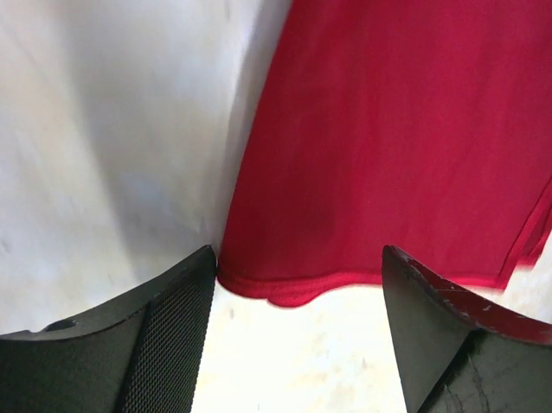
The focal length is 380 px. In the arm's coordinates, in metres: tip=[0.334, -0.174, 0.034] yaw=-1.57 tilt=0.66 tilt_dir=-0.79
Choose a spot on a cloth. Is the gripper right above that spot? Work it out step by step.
Cloth: pixel (410, 130)
Spot straight below the gripper: (278, 236)
Offset right in the picture: about 0.068 m
Offset up in the picture: about 0.041 m
Picture right, in the arm's axes = (cos(yaw), sin(yaw)) = (cos(-1.57), sin(-1.57)) = (0.001, -1.000)
Picture up, in the arm's axes = (-sin(yaw), cos(yaw)) = (1.000, 0.001)
Move = offset right * picture right + offset up * picture up = 0.068 * (0.001, -1.000) + 0.041 * (1.000, 0.001) = (0.041, -0.068) m
Target = tip + move = (0.334, -0.174) + (0.041, -0.068) = (0.375, -0.242) m
Distance to move = sqrt(0.041^2 + (-0.068)^2) = 0.079 m
Lined up (within 0.02 m)? 0.079 >= 0.02, so no
